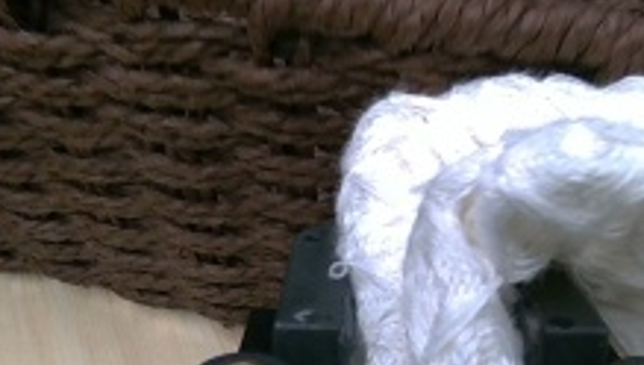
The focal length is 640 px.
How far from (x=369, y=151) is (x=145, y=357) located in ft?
0.436

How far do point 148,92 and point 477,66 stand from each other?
64mm

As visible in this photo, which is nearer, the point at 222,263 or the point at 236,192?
the point at 236,192

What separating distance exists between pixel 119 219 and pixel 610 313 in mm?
116

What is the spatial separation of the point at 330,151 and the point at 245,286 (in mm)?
60

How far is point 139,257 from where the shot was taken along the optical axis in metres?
0.170

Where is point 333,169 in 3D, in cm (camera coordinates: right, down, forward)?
(0.2, -0.2, 12.4)

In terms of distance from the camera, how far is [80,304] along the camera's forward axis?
0.203m

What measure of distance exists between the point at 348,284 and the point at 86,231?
106 mm

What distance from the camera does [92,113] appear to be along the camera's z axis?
0.431 ft

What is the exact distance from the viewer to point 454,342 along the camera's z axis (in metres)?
0.071

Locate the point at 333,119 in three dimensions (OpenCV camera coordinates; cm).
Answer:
(0.2, -1.1, 11.5)

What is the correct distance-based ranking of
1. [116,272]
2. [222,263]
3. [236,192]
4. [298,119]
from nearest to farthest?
[298,119] → [236,192] → [222,263] → [116,272]

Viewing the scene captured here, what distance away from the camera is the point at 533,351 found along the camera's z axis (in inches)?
2.89

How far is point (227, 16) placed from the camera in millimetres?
107

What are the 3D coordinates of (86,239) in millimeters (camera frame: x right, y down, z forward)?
(-63, 15, 172)

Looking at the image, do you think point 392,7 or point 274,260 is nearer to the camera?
point 392,7

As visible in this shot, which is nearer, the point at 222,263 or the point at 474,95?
the point at 474,95

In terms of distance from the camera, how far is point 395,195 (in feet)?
0.276

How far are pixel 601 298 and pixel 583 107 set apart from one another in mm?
27

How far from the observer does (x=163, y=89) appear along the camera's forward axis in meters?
0.117

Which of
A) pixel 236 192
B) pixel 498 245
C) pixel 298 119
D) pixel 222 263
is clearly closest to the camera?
pixel 498 245

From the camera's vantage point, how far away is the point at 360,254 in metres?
0.083
